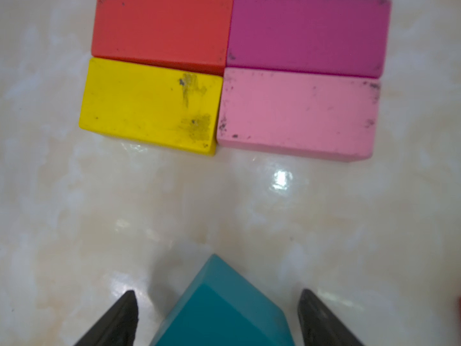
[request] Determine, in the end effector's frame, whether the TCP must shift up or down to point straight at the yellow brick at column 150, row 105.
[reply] up
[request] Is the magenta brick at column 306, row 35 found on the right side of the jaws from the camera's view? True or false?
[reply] True
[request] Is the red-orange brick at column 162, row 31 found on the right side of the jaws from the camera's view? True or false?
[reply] False
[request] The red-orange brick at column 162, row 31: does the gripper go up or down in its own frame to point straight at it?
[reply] up
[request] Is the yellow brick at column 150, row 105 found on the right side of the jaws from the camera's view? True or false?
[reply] False
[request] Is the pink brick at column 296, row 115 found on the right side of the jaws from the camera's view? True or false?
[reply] True
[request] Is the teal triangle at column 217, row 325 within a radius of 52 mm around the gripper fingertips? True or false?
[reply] True
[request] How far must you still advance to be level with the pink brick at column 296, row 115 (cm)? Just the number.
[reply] 2.5
